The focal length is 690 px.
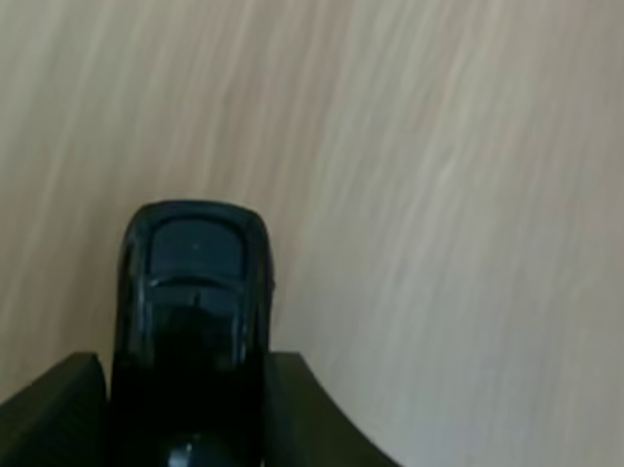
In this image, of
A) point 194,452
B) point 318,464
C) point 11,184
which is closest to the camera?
point 318,464

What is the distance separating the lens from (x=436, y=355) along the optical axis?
0.157m

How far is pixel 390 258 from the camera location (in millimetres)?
157

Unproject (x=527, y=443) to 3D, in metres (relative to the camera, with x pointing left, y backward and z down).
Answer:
(-0.048, -0.160, 0.047)

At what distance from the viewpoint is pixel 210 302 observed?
114mm

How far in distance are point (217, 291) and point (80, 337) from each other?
0.043 metres

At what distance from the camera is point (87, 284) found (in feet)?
0.465

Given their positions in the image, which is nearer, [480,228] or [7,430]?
[7,430]

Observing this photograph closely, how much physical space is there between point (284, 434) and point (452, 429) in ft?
0.261

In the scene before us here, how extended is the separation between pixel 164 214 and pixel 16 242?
4.3cm

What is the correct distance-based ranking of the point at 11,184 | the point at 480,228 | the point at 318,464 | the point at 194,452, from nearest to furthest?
the point at 318,464 → the point at 194,452 → the point at 11,184 → the point at 480,228

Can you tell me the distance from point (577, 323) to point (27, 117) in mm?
133

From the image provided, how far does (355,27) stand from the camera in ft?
0.524

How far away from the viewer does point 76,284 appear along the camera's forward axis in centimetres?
14.1

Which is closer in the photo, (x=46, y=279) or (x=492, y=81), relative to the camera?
(x=46, y=279)

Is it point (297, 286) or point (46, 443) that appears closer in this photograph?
point (46, 443)

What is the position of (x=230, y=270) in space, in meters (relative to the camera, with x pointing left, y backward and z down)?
(0.014, -0.116, 0.006)

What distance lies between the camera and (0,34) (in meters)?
0.142

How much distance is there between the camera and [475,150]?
0.163 meters

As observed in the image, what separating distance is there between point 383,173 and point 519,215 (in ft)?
0.112

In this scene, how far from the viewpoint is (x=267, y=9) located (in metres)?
0.155

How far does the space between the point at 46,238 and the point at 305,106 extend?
0.064m

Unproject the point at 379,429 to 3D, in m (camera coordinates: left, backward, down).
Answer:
(-0.014, -0.153, 0.042)
